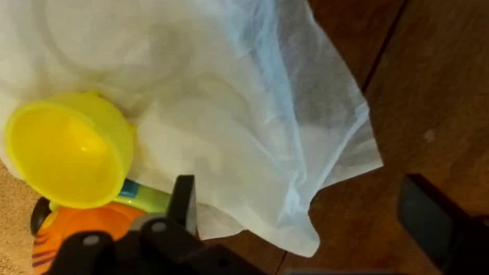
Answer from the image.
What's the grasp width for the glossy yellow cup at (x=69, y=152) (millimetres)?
62
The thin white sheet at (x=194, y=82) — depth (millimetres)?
179
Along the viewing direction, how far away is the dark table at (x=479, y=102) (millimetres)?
182
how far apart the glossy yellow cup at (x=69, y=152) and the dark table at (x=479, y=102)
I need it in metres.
0.204
